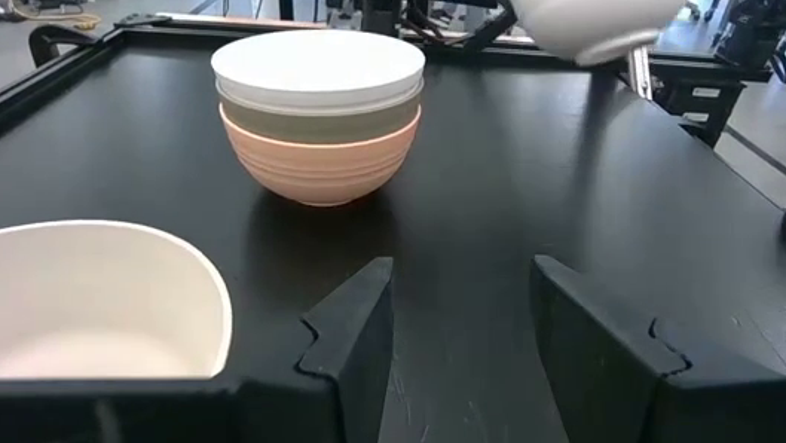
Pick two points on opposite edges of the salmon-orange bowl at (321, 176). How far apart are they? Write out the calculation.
True span ≈ 11.9 cm
Edge pixels: (237, 154), (405, 158)
Span in pixels = √((405 − 237)² + (158 − 154)²) = 168 px
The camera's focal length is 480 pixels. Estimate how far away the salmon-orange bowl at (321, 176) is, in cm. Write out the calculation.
Distance = focal length × true span ÷ span in pixels = 480 × 11.9 ÷ 168 = 34.0 cm
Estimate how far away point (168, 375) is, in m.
0.24
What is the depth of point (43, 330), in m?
0.25
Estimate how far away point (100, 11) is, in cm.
384.0
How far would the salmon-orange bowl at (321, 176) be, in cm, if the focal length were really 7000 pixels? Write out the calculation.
Distance = focal length × true span ÷ span in pixels = 7000 × 11.9 ÷ 168 = 495.8 cm
